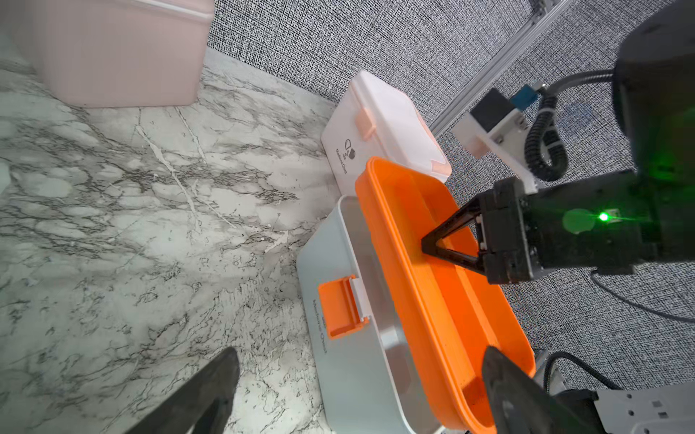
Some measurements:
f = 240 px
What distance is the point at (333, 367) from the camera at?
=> approx. 24.9 centimeters
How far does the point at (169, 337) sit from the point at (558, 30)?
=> approx. 102.2 centimeters
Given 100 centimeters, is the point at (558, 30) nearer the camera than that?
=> yes
